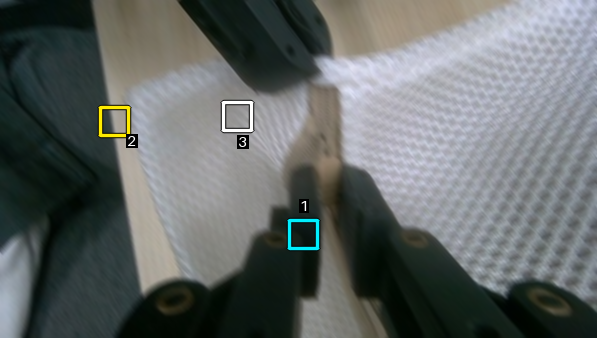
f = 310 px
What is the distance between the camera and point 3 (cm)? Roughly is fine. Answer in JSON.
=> {"answer_cm": 10}
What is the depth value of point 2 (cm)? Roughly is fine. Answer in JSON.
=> {"answer_cm": 16}
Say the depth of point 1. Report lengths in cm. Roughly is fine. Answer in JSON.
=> {"answer_cm": 7}
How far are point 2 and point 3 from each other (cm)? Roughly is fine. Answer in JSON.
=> {"answer_cm": 10}
